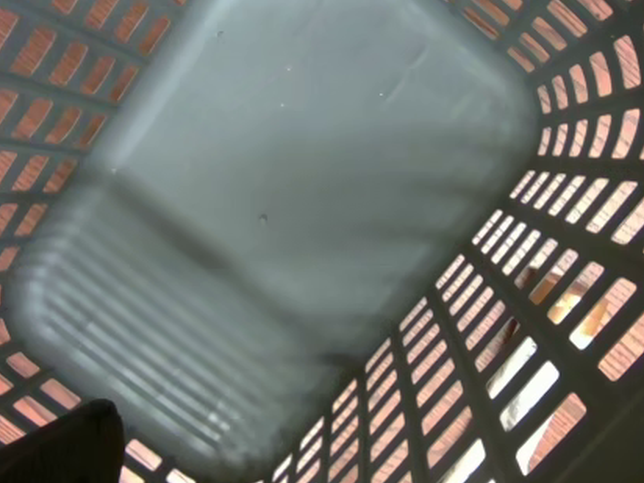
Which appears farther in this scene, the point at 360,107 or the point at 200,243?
the point at 200,243

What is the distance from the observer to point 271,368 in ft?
1.214

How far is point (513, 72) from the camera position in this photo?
1.025 ft

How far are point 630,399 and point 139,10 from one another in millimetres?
312

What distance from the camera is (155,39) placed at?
0.333m

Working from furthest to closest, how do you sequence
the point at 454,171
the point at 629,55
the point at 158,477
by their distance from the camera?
1. the point at 158,477
2. the point at 454,171
3. the point at 629,55

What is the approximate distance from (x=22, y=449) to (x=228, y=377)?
0.307m

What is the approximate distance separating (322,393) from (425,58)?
9.50 inches

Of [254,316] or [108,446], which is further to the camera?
[254,316]

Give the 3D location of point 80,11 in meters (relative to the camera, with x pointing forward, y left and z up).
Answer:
(0.276, 0.122, 0.117)

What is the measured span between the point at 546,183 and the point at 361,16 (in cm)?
16.2

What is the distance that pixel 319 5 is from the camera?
33.4 centimetres

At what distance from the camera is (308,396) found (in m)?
0.368

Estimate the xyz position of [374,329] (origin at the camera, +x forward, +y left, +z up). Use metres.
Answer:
(0.354, -0.037, -0.062)

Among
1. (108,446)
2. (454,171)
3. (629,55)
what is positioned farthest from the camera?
(454,171)

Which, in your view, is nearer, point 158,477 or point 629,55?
point 629,55

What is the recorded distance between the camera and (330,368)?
36.3cm

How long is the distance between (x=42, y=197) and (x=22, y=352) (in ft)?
0.372

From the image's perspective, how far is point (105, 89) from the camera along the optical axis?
1.081 ft

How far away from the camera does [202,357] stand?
1.234 feet

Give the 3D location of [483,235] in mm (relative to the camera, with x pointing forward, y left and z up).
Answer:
(309, -101, 4)

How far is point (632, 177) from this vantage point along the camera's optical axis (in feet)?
0.643

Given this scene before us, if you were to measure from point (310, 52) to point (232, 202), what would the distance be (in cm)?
11.3
